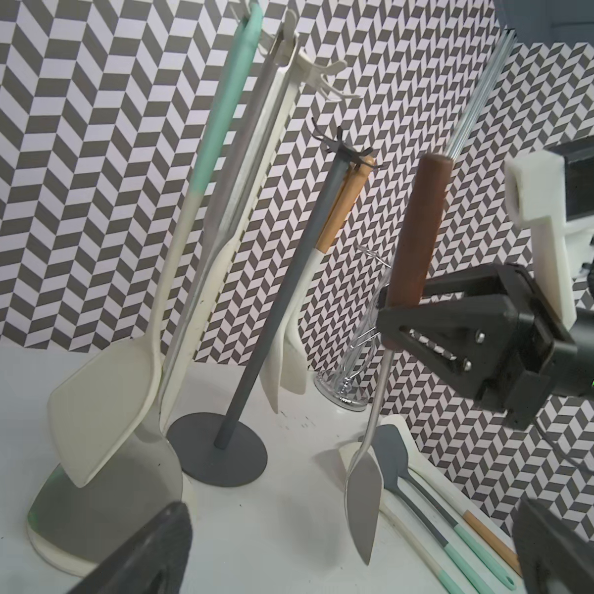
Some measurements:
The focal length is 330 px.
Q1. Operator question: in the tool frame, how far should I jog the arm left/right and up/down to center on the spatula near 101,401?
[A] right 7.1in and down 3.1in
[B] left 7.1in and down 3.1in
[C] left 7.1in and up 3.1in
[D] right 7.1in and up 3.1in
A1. B

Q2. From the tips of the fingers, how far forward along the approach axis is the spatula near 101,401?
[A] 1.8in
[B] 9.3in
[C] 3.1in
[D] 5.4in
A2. D

